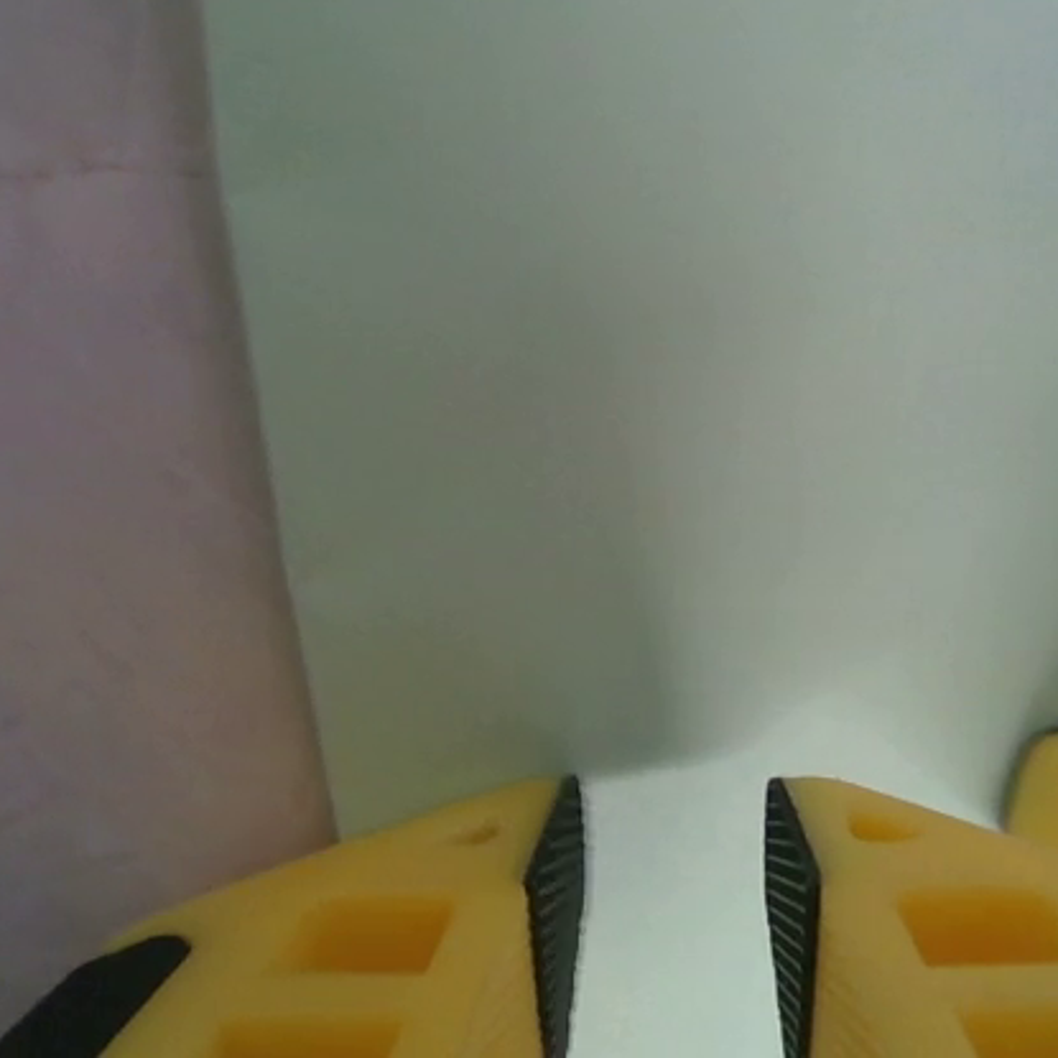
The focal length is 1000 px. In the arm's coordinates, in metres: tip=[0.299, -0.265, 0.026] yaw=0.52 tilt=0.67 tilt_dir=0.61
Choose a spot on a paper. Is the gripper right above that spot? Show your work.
Paper: pixel (697, 189)
Spot straight below the gripper: (627, 787)
Offset right in the picture ≈ 0.007 m
Offset up in the picture ≈ 0.056 m
Picture right, in the arm's axes = (cos(yaw), sin(yaw)) = (cos(0.52), sin(0.52)) = (0.868, 0.497)
Picture up, in the arm's axes = (-sin(yaw), cos(yaw)) = (-0.497, 0.868)
Move = offset right × picture right + offset up × picture up = 0.007 × (0.868, 0.497) + 0.056 × (-0.497, 0.868) = (-0.022, 0.052) m
Target = tip + move = (0.299, -0.265) + (-0.022, 0.052) = (0.277, -0.213) m
Length of the move = √((-0.022)² + 0.052²) = 0.056 m
Lined up (within 0.02 m)? 0.056 ≥ 0.02, so no
